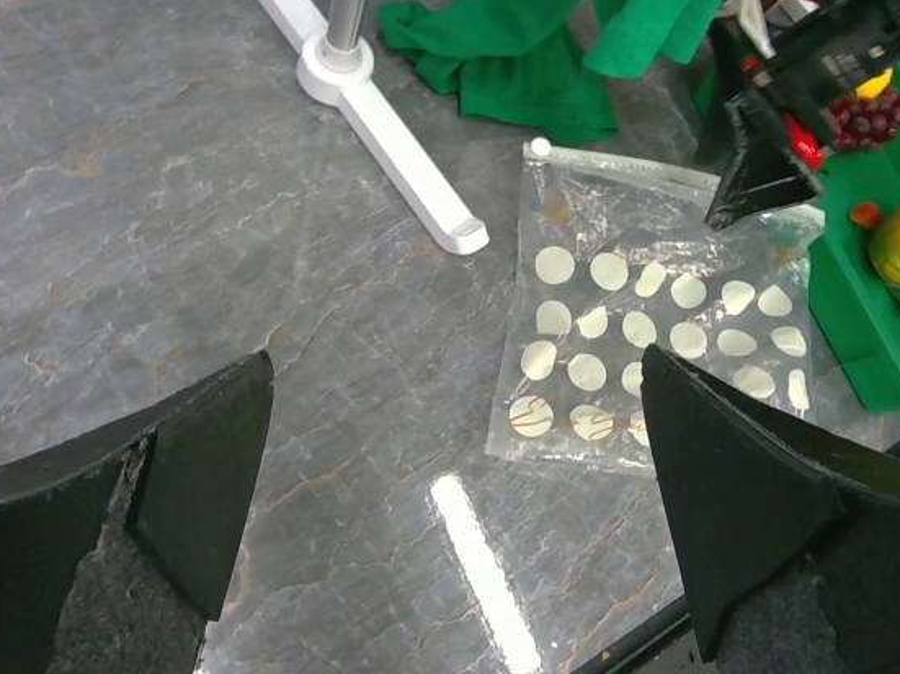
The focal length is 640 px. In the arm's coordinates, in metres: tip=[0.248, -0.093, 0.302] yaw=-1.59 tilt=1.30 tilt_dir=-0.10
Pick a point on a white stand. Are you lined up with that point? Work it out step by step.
White stand: pixel (396, 152)
Spot straight below the gripper: (330, 490)
Error right in the image ~ 0.027 m
Error up in the image ~ 0.246 m
Image right, in the arm's axes = (cos(yaw), sin(yaw)) = (cos(-1.59), sin(-1.59)) = (-0.019, -1.000)
Image up, in the arm's axes = (-sin(yaw), cos(yaw)) = (1.000, -0.019)
Move = error right * image right + error up * image up = 0.027 * (-0.019, -1.000) + 0.246 * (1.000, -0.019) = (0.245, -0.032) m
Goal = tip + move = (0.248, -0.093) + (0.245, -0.032) = (0.493, -0.125) m
Length of the move = sqrt(0.245**2 + (-0.032)**2) = 0.247 m
Lined up (within 0.02 m)? 0.247 >= 0.02, so no
